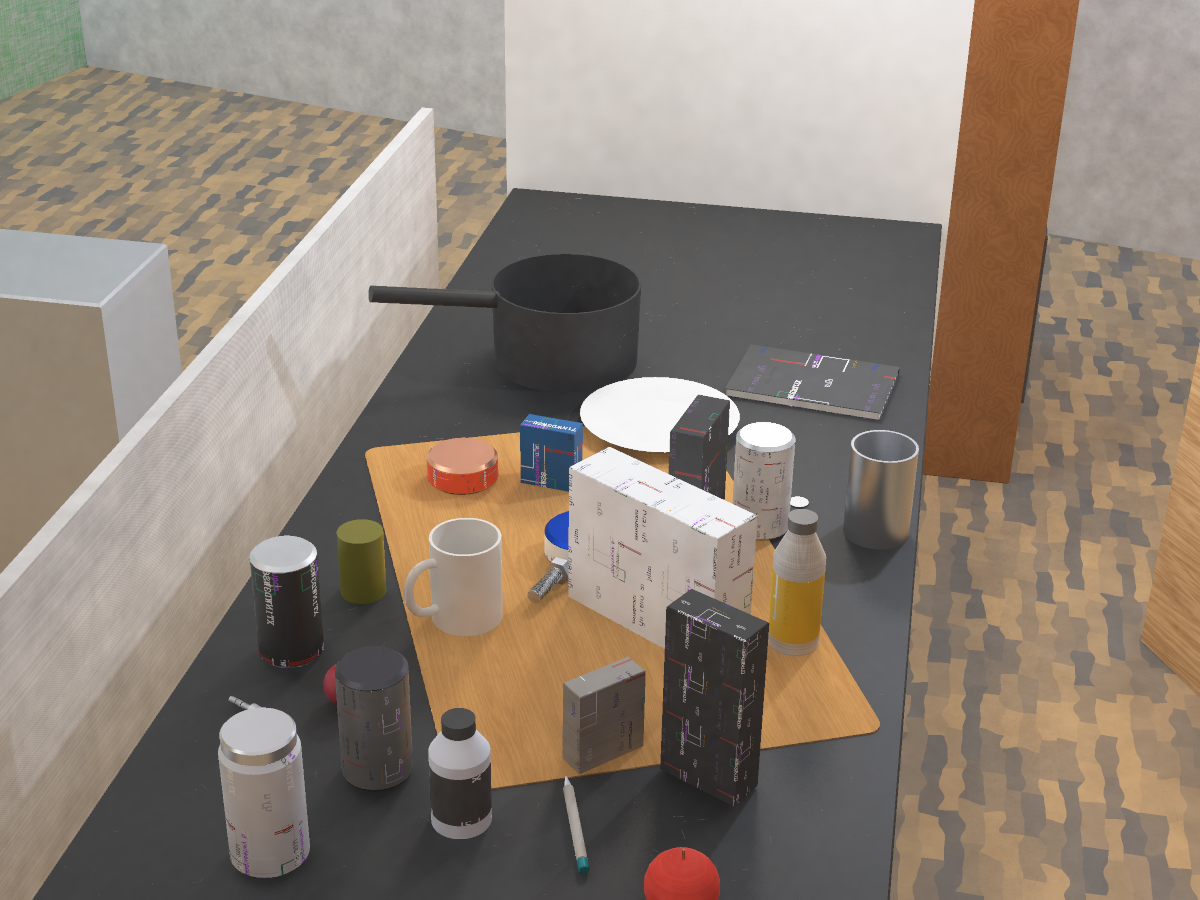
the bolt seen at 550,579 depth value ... 6.3 feet
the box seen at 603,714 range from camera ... 5.4 feet
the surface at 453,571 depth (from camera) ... 5.9 feet
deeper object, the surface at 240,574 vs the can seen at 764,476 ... the surface at 240,574
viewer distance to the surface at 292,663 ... 5.9 feet
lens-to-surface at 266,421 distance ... 7.7 feet
